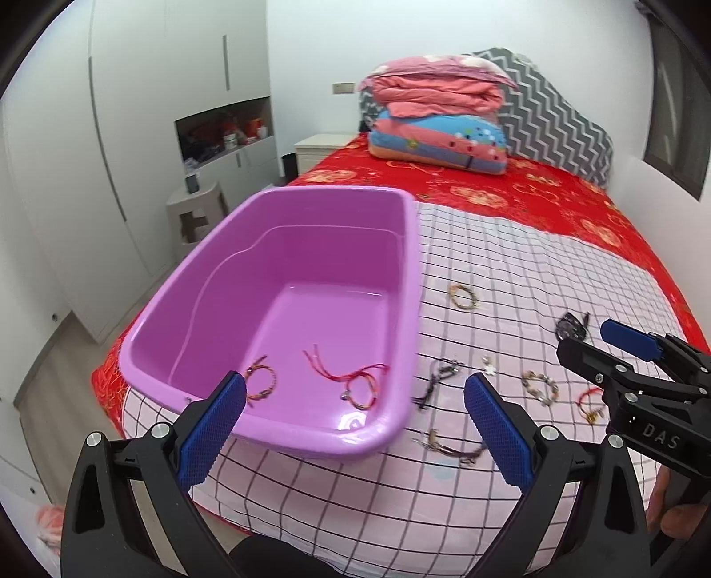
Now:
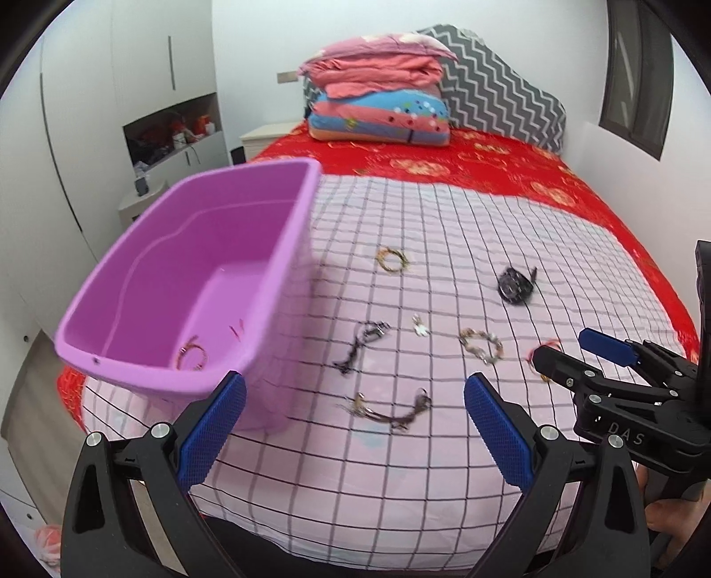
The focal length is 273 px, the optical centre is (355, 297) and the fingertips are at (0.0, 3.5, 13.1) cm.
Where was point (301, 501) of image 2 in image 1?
[370, 528]
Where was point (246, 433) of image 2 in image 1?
[320, 462]
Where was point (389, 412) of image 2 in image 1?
[459, 448]
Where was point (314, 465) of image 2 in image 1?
[388, 495]
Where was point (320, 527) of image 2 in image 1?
[384, 552]
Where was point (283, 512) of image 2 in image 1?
[351, 538]
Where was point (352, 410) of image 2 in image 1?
[426, 444]
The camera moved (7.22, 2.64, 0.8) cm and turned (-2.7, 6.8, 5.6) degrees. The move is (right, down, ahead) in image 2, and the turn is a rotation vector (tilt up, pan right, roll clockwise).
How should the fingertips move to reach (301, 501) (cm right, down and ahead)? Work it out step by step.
In image 1: (370, 528)
Lens distortion: too large to triangulate
Depth by eye ~ 22.4 cm
Right of the camera ~ -5.8 cm
Down from the camera ~ 21.6 cm
From the fingertips = (right, down, depth) - fingertips = (-5.8, 21.6, 22.4) - (0.0, 3.5, 13.1) = (-5.8, 18.1, 9.3) cm
Between the fingers? no
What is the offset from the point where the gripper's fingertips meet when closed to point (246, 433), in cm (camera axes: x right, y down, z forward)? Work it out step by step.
In image 1: (320, 462)
Lens distortion: too large to triangulate
Depth by eye ~ 27.4 cm
Right of the camera ~ -12.9 cm
Down from the camera ~ 16.0 cm
From the fingertips = (right, down, depth) - fingertips = (-12.9, 16.0, 27.4) - (0.0, 3.5, 13.1) = (-12.9, 12.5, 14.3) cm
Between the fingers? no
